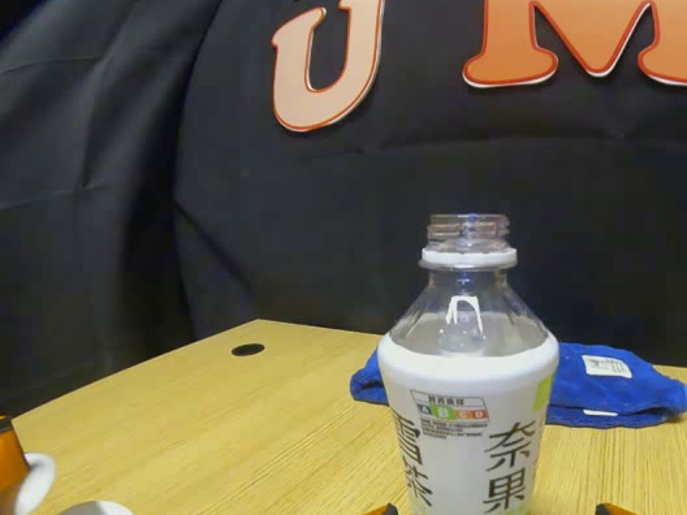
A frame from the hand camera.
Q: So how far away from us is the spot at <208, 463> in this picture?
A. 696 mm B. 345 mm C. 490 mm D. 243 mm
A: B. 345 mm
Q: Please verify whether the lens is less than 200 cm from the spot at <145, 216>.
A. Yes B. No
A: A. Yes
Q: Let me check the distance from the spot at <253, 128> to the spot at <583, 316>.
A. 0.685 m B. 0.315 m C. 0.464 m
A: A. 0.685 m
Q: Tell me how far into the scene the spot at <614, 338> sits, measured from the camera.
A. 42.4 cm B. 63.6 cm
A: A. 42.4 cm
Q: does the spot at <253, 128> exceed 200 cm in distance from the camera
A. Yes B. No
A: B. No
